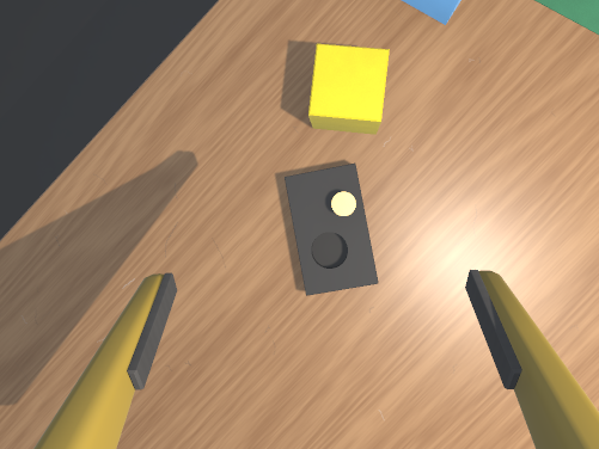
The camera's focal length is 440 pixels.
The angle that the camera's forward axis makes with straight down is 6 deg.
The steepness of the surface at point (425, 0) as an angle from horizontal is 90 deg.
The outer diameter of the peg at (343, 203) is 16 millimeters.
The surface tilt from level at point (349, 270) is 0 deg.
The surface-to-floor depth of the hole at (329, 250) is 9 millimeters.
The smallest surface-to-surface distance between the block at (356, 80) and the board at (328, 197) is 24 millimeters.
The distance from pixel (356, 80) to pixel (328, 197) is 79 millimeters.
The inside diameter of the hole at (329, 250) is 25 millimeters.
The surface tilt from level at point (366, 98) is 0 deg.
